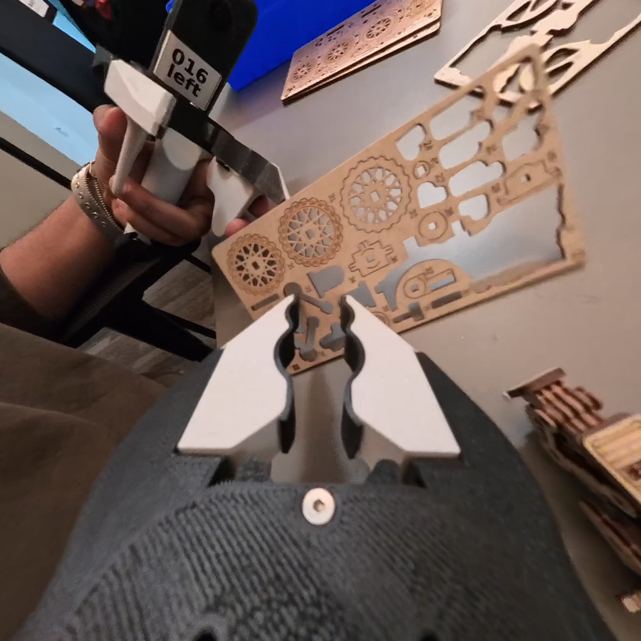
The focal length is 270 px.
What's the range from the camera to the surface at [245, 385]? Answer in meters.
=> I'd say 0.08m.
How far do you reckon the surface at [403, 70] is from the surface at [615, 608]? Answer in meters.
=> Straight line: 0.34m.
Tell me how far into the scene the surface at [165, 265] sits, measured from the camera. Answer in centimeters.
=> That's 28cm.
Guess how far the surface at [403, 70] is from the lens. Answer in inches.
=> Its depth is about 9in.
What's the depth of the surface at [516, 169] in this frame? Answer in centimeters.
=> About 12cm.
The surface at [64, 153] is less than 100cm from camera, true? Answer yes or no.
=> no
